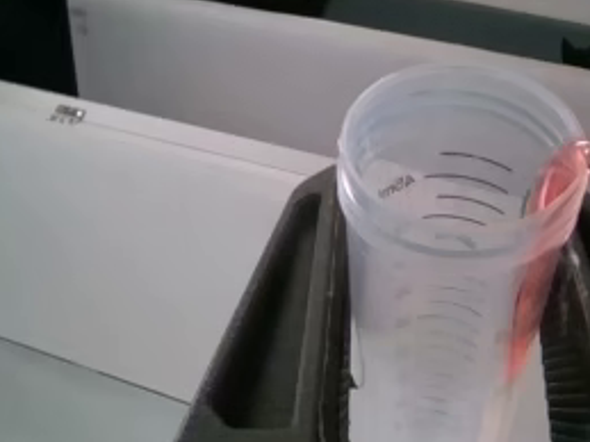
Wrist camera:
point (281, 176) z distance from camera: 33 in
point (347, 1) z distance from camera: 59 in
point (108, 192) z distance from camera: 38 in
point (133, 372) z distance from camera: 46 in
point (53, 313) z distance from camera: 46 in
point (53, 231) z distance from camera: 42 in
